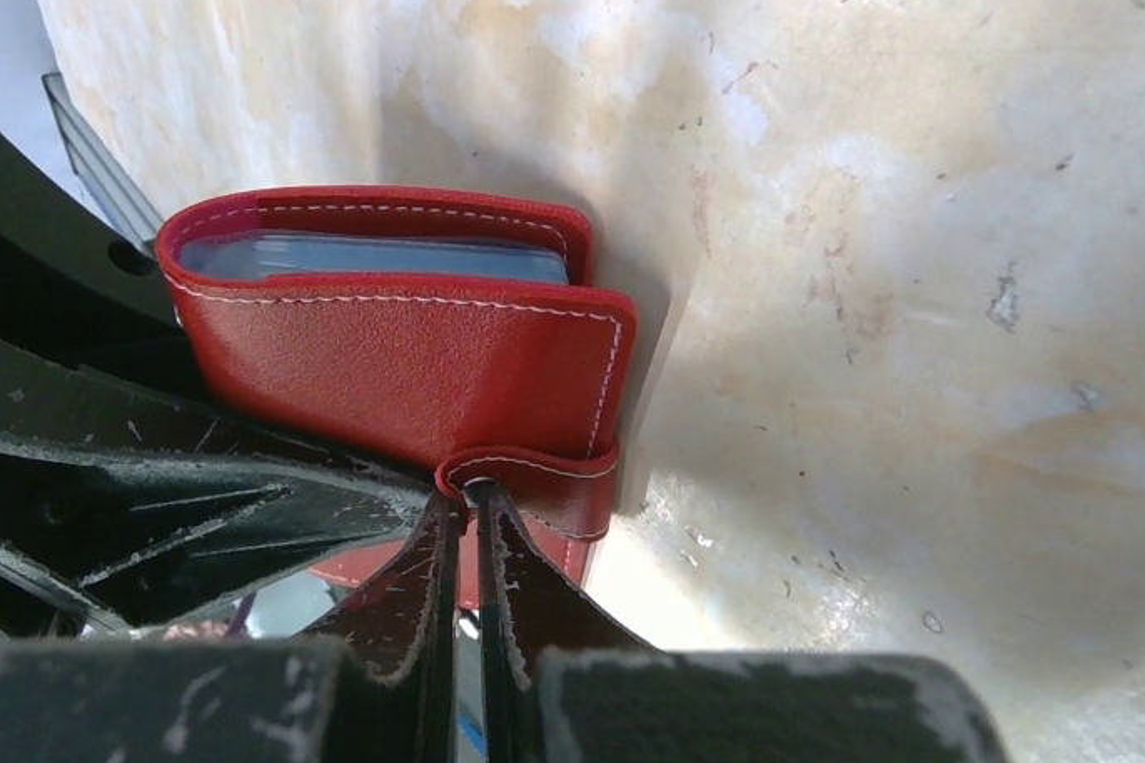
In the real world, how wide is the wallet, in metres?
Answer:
Looks like 0.053 m.
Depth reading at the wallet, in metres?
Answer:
Looks like 0.126 m.
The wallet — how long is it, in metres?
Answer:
About 0.081 m, I think.
